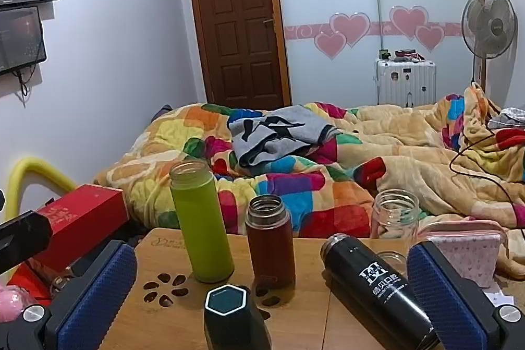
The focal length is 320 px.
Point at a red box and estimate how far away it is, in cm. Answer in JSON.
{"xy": [83, 217], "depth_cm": 66.3}
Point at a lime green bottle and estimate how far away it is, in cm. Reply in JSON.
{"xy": [191, 179], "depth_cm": 40.6}
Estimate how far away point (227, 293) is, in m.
0.321
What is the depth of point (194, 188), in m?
0.403
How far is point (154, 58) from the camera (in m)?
2.426
